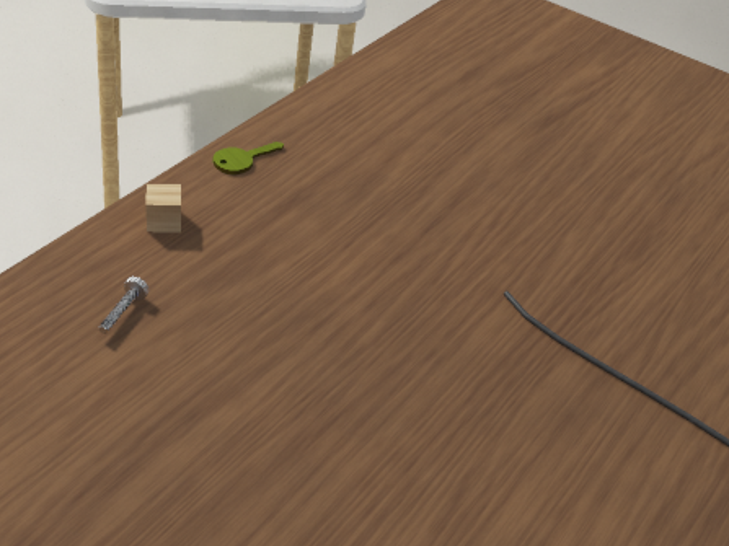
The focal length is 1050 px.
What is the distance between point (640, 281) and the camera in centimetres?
56.6

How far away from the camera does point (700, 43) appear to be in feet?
8.982

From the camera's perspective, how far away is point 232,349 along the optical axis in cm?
48.7

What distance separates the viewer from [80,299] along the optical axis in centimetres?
49.9

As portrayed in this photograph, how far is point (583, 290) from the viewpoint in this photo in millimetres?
554
